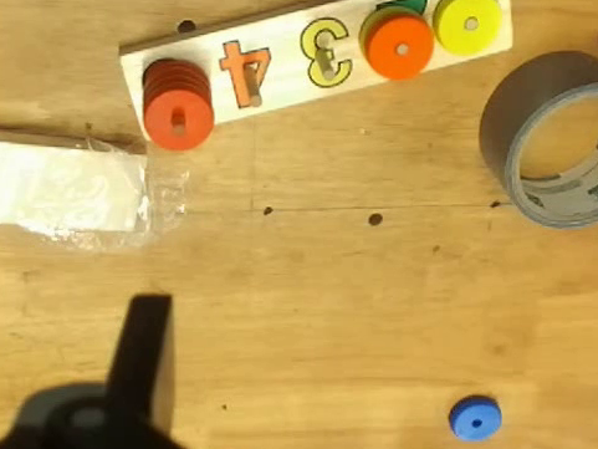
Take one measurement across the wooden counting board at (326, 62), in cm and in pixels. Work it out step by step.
True size ≈ 5.5 cm
Endpoints: (310, 3), (335, 95)
Size in the image = sqrt((335 - 310)^2 + (95 - 3)^2) = 95 px
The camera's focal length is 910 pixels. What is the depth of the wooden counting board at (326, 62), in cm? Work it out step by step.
Distance from the camera = focal length * true size / size in the image = 910 * 5.5 / 95 = 52.7 cm
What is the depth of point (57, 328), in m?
0.599
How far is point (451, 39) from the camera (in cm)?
49.9
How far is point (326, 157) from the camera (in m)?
0.555
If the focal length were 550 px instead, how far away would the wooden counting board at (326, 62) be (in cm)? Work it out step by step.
Distance from the camera = focal length * true size / size in the image = 550 * 5.5 / 95 = 31.8 cm
